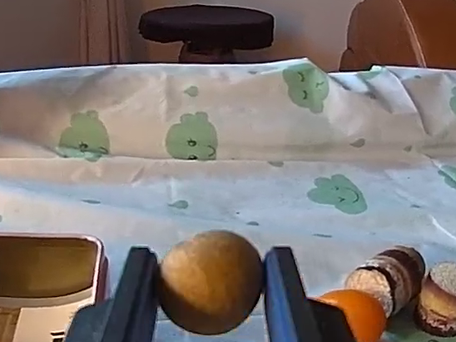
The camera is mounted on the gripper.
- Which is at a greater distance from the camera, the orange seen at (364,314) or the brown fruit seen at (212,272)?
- The orange.
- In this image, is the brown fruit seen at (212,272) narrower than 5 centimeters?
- Yes.
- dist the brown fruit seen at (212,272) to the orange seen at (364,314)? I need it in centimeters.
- 14.7 centimeters.
